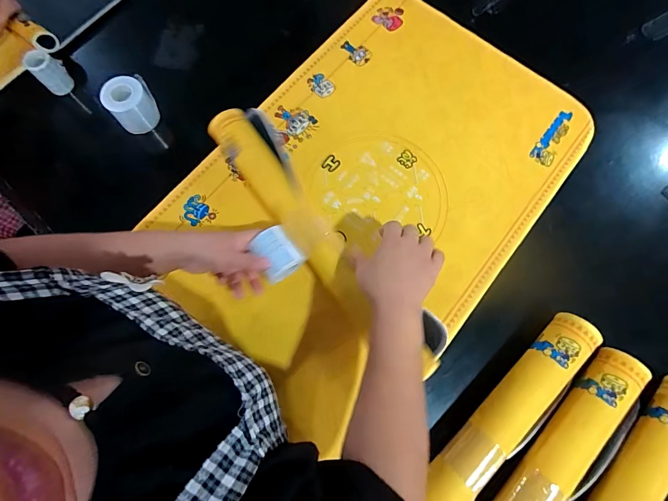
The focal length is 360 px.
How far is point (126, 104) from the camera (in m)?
0.57
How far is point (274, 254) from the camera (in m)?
0.51
